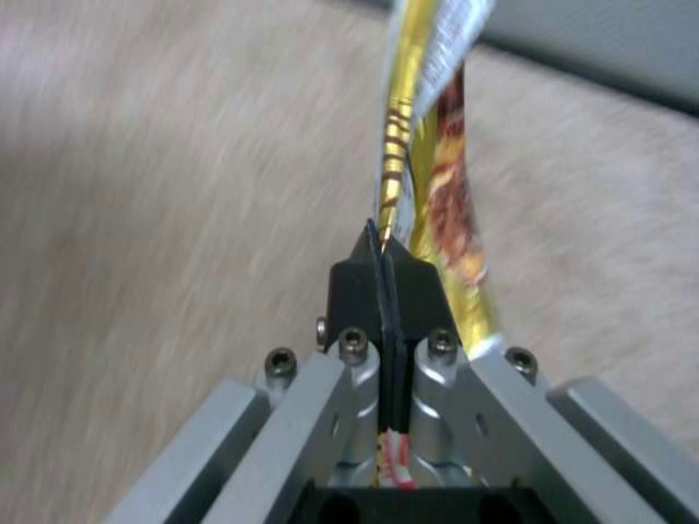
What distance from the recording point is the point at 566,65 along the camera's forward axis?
15.85 inches

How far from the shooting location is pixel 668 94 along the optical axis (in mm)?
385

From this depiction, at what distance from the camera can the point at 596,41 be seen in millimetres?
381

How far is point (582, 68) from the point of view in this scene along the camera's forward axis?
40.0 centimetres

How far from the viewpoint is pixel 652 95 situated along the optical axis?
0.392 m

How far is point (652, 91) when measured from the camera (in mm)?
389
